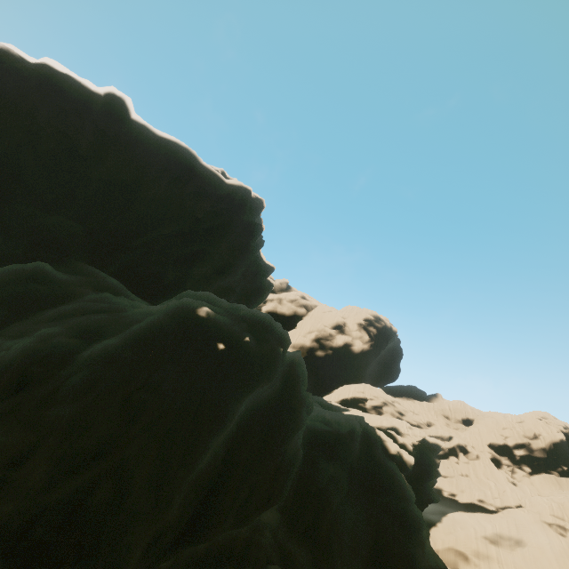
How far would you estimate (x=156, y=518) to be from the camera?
10.8m

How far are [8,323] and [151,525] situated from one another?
12.6 meters

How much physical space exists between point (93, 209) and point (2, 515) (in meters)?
25.2

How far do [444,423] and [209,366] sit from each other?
69.9m

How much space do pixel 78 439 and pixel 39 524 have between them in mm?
2012

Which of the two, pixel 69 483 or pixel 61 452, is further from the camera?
pixel 61 452

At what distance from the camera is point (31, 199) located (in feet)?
76.9

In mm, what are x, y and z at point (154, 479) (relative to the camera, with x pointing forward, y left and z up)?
(10266, 4700, -7042)

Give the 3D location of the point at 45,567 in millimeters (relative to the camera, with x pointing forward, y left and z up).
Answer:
(7906, 6634, -7869)

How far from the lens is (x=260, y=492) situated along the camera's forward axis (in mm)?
14539

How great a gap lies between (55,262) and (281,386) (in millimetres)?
19780

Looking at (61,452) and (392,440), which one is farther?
(392,440)

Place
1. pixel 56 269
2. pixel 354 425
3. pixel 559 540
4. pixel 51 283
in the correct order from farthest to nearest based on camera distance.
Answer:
pixel 559 540
pixel 354 425
pixel 56 269
pixel 51 283

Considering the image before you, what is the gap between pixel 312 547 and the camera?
692 inches

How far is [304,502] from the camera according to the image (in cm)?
1864

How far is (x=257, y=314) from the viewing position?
1897cm

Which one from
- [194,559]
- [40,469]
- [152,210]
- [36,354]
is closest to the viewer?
[40,469]

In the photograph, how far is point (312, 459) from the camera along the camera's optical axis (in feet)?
67.7

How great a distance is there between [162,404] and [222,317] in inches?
198

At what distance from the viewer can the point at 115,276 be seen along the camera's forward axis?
25.9 metres

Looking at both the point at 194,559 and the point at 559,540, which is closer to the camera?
the point at 194,559

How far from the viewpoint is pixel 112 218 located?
88.7ft

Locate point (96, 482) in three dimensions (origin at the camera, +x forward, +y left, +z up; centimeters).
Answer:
(830, 548, -577)
